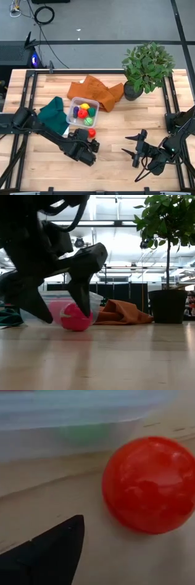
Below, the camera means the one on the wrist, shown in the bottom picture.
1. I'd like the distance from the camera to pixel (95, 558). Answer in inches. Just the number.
4.7
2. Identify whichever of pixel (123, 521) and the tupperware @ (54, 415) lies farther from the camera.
pixel (123, 521)
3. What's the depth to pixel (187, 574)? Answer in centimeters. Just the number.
11.5
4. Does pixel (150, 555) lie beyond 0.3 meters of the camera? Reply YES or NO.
NO.
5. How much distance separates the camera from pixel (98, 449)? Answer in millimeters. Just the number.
143
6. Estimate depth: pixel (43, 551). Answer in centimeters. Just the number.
7.0
